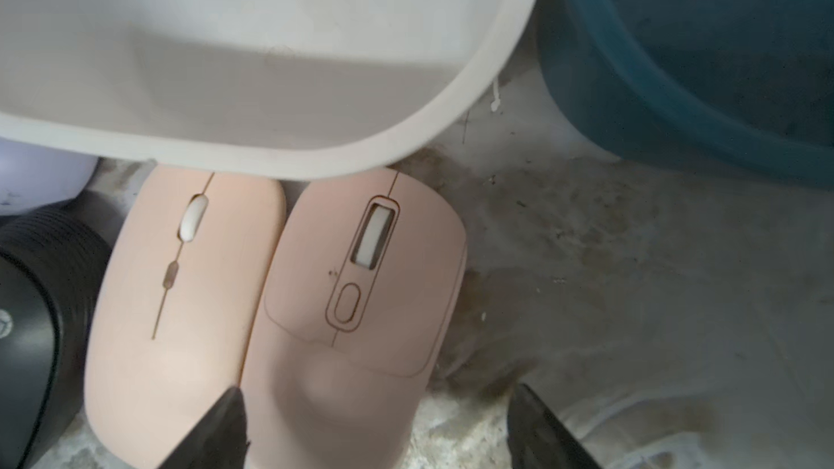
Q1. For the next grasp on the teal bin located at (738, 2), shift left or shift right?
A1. Right.

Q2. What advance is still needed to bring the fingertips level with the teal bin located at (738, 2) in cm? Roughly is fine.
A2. About 7 cm.

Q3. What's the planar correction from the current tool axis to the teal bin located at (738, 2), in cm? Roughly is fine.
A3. Right: 12 cm, then up: 8 cm.

